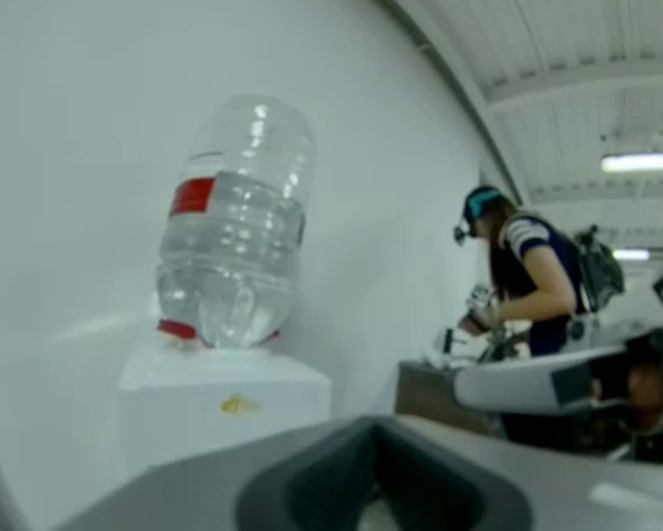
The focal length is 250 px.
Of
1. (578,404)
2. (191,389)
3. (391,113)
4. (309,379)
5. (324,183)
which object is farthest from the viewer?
(391,113)

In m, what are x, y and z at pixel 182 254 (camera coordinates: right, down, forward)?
(-0.219, -0.020, 0.345)

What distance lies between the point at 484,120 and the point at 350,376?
2.155m

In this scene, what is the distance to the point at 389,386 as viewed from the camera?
3.228 ft

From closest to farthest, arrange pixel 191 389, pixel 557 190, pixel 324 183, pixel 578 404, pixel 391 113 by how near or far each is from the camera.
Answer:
1. pixel 578 404
2. pixel 191 389
3. pixel 324 183
4. pixel 391 113
5. pixel 557 190

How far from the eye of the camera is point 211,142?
390 mm

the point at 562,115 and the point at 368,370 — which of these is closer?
the point at 368,370

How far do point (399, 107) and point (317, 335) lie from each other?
1.167m

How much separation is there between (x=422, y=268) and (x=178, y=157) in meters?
1.068

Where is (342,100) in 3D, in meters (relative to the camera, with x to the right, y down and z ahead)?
(0.024, -0.661, 0.910)

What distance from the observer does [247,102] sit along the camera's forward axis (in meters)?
0.413

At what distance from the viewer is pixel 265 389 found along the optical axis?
0.319 metres

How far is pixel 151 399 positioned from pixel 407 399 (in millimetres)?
1002

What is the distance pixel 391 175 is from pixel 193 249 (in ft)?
3.055

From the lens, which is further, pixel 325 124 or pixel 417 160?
pixel 417 160

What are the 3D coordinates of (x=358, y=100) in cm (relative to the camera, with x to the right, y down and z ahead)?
(9.4, -70.5, 96.3)

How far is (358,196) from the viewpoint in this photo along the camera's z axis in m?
0.935

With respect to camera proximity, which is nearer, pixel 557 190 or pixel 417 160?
pixel 417 160

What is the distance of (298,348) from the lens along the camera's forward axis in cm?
73.6

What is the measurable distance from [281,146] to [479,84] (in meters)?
2.063

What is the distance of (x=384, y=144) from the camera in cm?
104.8

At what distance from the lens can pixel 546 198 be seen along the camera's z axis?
2.587 metres

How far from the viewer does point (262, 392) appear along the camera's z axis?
31.5 cm
